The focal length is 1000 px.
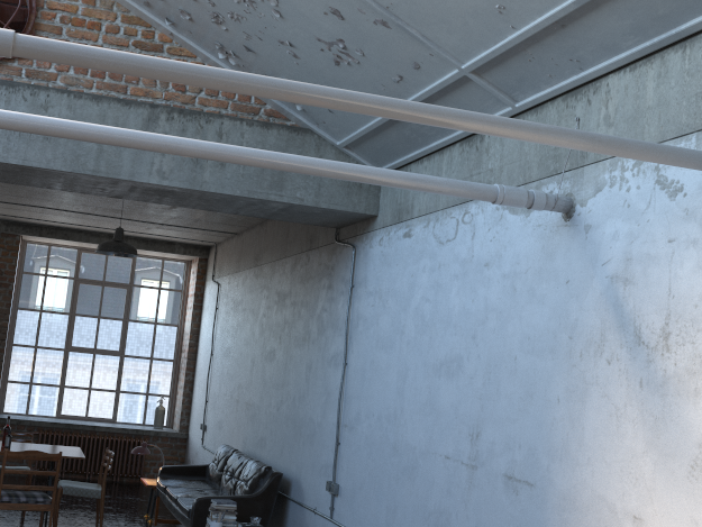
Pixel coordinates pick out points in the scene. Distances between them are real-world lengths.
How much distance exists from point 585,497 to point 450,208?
2.59m

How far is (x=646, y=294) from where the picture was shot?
16.0 ft

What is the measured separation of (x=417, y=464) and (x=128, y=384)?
34.3 ft

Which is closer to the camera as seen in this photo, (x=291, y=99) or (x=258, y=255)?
(x=291, y=99)

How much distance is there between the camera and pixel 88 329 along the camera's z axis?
16.6 meters

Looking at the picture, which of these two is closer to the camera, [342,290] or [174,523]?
[342,290]

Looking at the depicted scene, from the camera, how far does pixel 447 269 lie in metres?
7.11

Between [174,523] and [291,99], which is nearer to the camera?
[291,99]

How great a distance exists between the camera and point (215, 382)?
48.0 feet

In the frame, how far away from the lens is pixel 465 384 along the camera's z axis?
21.7ft

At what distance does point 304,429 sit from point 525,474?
4.47 meters

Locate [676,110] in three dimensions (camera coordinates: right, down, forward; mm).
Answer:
(1533, -724, 4795)

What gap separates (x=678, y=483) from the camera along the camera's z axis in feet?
14.7

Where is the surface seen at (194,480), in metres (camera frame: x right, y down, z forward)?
(-1.88, 2.60, 12.02)

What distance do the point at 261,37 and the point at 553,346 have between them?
3.28m

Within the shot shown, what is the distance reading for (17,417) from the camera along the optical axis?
15663 millimetres

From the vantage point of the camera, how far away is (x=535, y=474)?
5.66m

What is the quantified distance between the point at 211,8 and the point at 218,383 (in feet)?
26.2

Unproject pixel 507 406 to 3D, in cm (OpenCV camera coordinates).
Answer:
(92, 84, 605)

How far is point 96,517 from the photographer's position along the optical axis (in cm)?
1123

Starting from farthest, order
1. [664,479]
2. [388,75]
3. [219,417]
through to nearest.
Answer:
[219,417] → [388,75] → [664,479]

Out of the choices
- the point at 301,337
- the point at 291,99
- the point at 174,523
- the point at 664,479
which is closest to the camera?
the point at 291,99

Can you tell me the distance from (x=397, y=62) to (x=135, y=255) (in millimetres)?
5663
